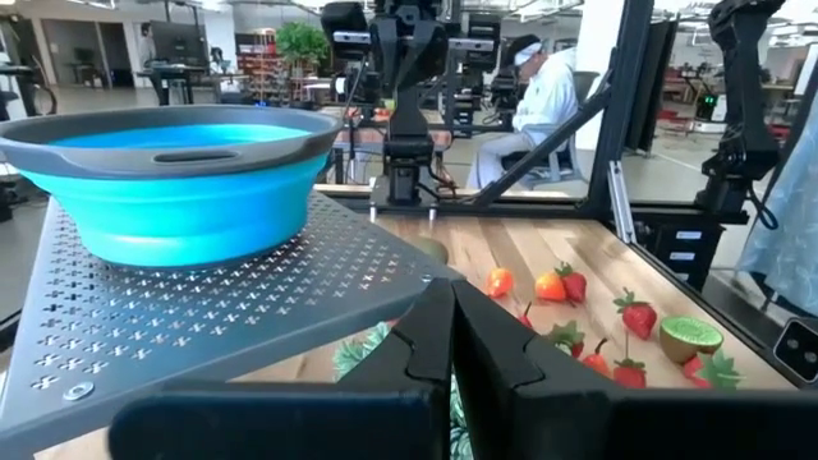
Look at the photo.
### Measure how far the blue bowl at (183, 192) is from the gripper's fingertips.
Distance is 169 millimetres.

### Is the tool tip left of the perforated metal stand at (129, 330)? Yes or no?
no

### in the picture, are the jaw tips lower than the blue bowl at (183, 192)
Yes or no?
Yes.

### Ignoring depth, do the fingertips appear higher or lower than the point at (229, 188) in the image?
In the image, the fingertips appear lower than the point at (229, 188).

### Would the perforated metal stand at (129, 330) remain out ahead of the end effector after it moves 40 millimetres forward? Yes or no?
yes

